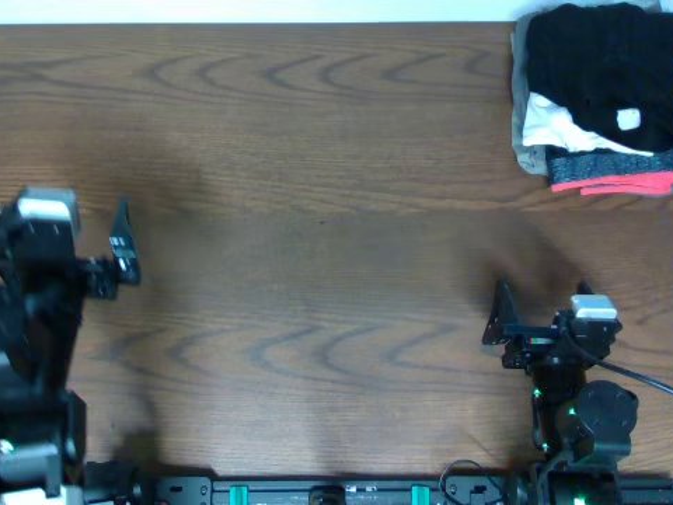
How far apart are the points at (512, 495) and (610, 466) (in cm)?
13.0
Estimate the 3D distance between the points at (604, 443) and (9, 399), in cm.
52.0
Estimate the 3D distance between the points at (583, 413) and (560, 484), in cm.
9.1
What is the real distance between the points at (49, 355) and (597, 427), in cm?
49.6
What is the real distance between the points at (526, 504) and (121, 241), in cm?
51.6
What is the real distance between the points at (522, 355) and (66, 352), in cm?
48.1
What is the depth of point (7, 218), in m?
0.60
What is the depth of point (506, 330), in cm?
70.4
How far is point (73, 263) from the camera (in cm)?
57.8
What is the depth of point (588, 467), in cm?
63.8
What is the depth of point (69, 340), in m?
0.56
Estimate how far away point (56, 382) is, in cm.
54.1
